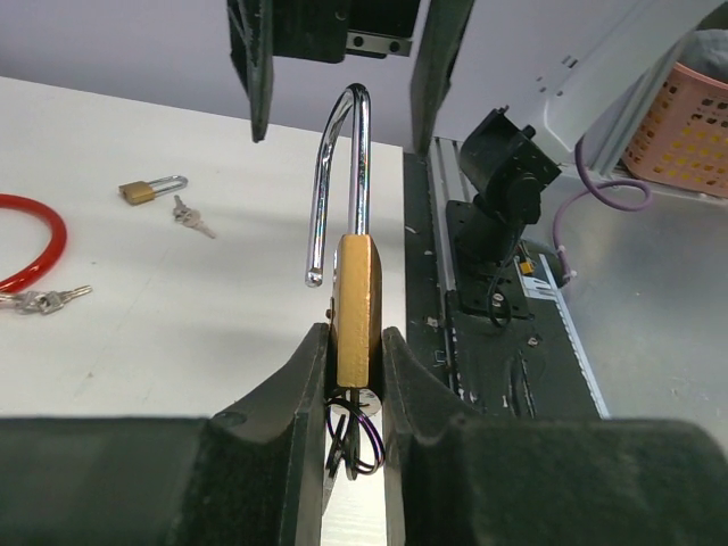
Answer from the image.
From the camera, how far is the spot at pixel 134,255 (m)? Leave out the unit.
0.422

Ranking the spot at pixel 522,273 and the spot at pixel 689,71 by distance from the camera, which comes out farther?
spot at pixel 689,71

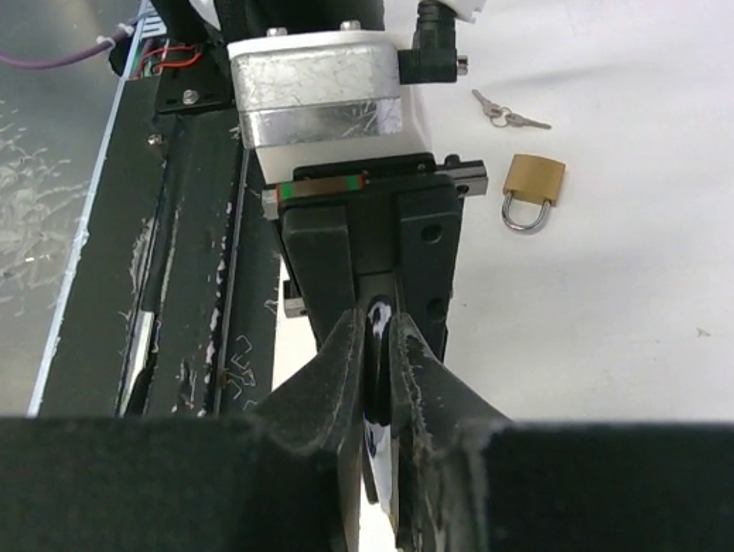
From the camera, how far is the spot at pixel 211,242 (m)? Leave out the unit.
0.422

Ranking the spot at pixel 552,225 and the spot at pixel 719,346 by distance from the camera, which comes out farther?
spot at pixel 552,225

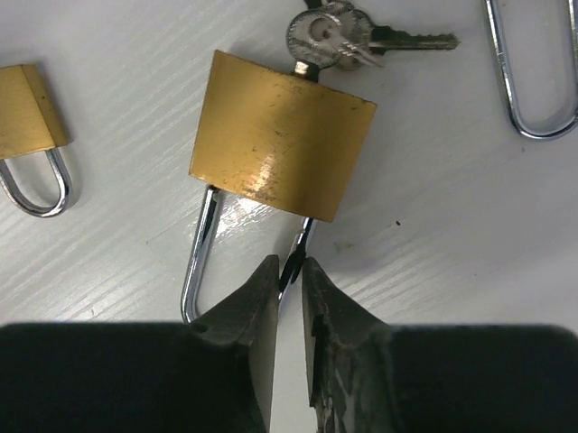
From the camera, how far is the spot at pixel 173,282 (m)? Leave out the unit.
0.163

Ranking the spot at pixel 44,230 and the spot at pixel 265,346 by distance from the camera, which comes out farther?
spot at pixel 44,230

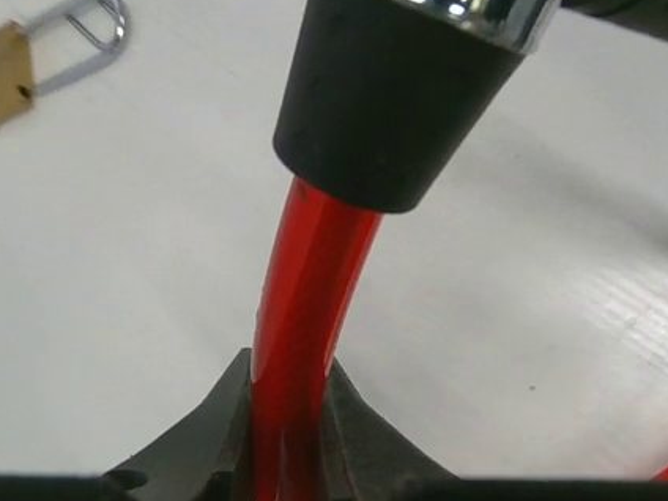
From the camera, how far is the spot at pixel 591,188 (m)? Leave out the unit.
0.255

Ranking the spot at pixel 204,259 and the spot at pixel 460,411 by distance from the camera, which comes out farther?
spot at pixel 204,259

